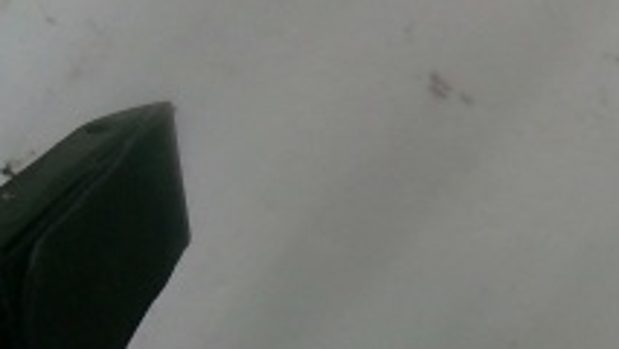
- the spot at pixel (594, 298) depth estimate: 8.2 inches
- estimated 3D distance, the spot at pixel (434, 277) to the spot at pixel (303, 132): 2.6 inches
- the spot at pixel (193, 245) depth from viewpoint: 8.8 inches
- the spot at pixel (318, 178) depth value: 8.4 inches
